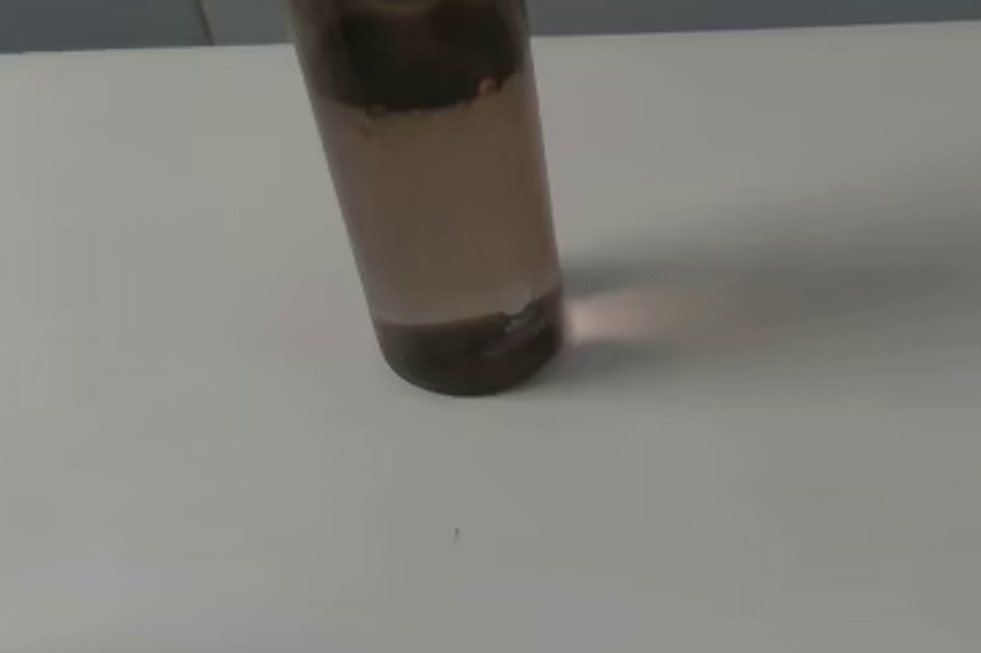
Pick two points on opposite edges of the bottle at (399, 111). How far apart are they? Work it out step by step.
Real size: about 6.6 cm
Endpoints: (318, 123), (536, 92)
Size in the image = sqrt((536 - 318)^2 + (123 - 92)^2) = 220 px
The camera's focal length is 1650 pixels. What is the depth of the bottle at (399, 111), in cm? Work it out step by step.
Depth = focal length * real size / size in the image = 1650 * 6.6 / 220 = 49.5 cm
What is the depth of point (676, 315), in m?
0.59
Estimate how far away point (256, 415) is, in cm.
55.5
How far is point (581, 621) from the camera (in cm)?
47.8
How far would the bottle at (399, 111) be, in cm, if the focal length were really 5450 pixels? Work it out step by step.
Depth = focal length * real size / size in the image = 5450 * 6.6 / 220 = 163.5 cm
